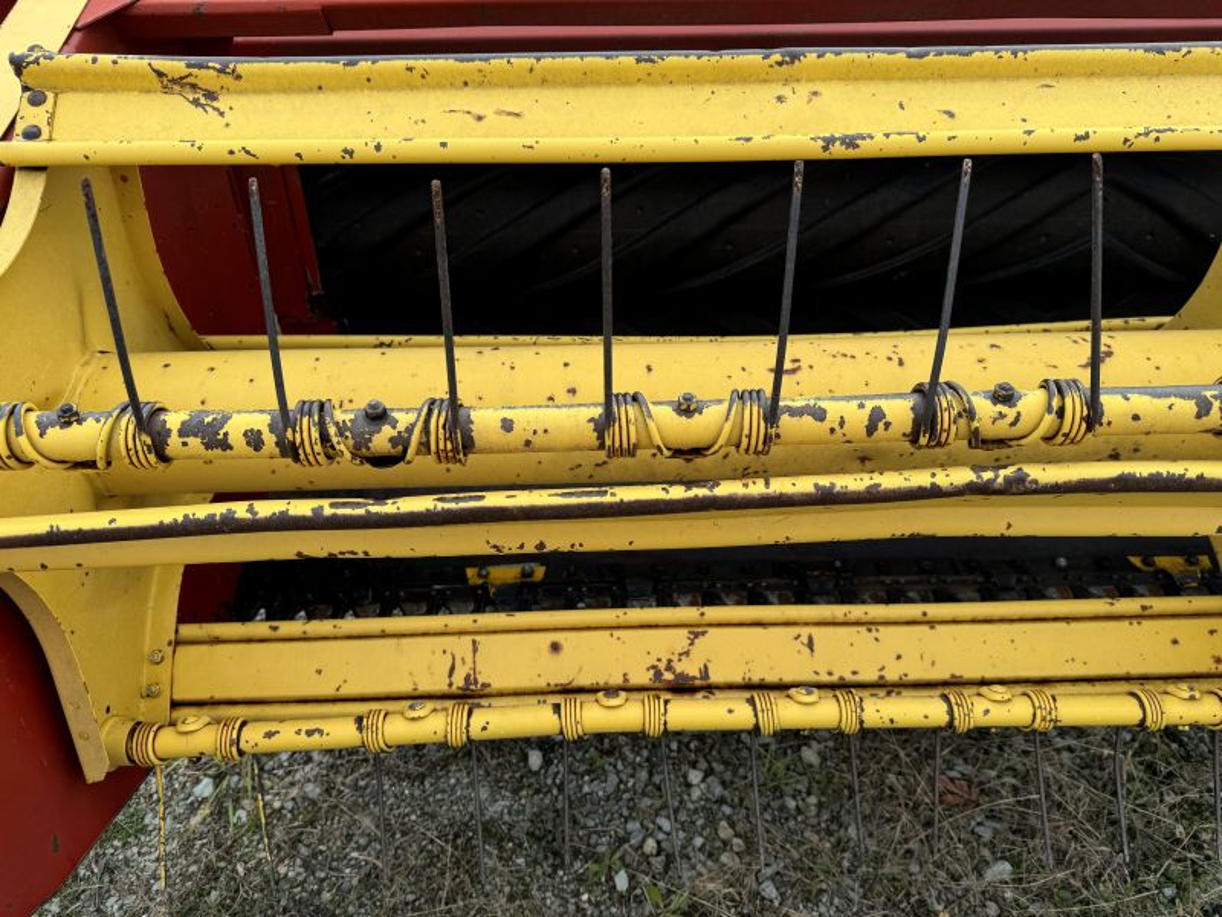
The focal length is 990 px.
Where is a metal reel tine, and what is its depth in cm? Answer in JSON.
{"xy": [269, 320], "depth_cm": 69.3}
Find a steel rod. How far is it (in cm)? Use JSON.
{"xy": [605, 306], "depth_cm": 71.3}
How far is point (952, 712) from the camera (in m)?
0.956
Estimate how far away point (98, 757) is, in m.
0.949
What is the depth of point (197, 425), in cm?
71.0
